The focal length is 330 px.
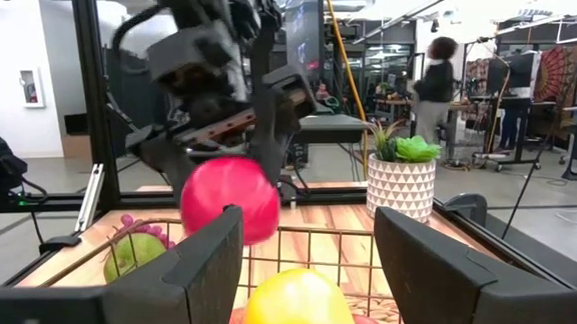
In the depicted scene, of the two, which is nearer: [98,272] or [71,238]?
[98,272]

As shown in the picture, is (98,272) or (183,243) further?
(98,272)

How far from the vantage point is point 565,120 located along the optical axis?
4240mm

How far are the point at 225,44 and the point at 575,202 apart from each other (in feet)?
12.557

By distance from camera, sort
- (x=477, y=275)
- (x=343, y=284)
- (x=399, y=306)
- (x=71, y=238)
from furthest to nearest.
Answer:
(x=71, y=238) → (x=343, y=284) → (x=399, y=306) → (x=477, y=275)

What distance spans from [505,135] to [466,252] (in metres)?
4.919

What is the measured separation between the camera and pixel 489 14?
15.849ft

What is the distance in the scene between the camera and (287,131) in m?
0.298

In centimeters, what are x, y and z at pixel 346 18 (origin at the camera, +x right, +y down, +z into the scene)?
(86.2, -215.7, 488.4)

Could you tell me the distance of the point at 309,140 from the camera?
1.052 m

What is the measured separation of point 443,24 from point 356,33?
142.0cm

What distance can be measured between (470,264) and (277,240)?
0.520m

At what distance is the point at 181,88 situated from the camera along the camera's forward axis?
28.7 centimetres

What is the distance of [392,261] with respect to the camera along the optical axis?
93 mm

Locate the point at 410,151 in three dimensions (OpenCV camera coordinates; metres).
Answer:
(0.228, -0.020, 0.612)

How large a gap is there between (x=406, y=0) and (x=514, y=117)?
2.356 metres

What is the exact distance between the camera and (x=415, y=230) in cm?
8.5

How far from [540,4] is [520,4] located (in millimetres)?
234

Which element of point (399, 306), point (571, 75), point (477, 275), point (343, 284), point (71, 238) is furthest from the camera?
point (571, 75)

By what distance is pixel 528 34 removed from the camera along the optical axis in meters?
4.648

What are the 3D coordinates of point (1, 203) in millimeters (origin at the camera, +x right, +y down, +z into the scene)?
(-629, 91, 699)

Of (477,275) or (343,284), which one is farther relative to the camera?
(343,284)

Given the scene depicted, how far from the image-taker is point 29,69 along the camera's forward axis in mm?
4075
